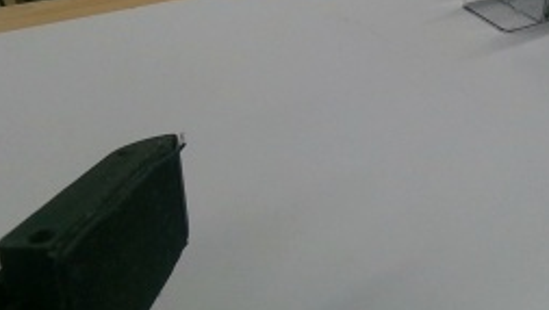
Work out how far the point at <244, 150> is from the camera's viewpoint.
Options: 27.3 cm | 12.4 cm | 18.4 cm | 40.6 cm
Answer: 27.3 cm
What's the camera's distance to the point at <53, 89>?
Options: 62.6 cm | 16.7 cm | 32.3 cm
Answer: 32.3 cm
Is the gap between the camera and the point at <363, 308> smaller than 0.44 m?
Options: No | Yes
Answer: Yes
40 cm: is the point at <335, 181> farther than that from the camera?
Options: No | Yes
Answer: No
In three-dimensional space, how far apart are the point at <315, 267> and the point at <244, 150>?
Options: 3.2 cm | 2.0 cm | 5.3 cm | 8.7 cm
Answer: 8.7 cm
